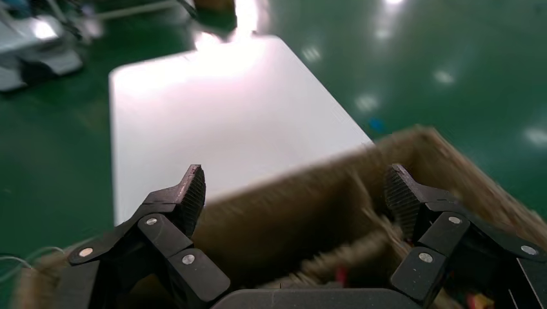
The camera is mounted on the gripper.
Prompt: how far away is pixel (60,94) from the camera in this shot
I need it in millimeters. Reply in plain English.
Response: About 1260 mm from the camera.

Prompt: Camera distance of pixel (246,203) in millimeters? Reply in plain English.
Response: I'd say 277 mm.

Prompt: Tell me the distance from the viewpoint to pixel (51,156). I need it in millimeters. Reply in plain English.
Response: Somewhere near 1031 mm.

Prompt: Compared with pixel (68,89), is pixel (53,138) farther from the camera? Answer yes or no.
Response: No.

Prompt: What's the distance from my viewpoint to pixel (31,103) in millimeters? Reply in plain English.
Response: Close to 1219 mm.

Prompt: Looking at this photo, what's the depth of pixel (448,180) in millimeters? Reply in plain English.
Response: It's 291 mm away.

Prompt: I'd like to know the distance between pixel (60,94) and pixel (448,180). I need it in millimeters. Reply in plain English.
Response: Roughly 1537 mm in a straight line.

